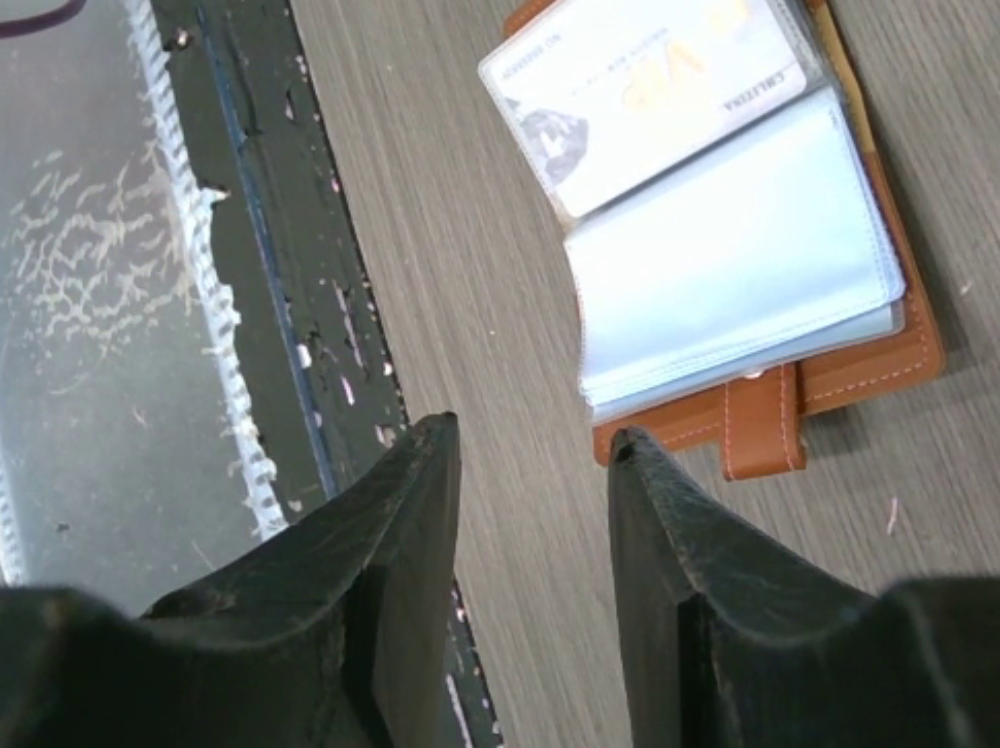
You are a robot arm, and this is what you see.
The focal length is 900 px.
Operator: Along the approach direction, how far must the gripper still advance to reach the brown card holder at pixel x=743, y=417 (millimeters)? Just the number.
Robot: 50
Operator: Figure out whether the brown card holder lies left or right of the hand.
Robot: right
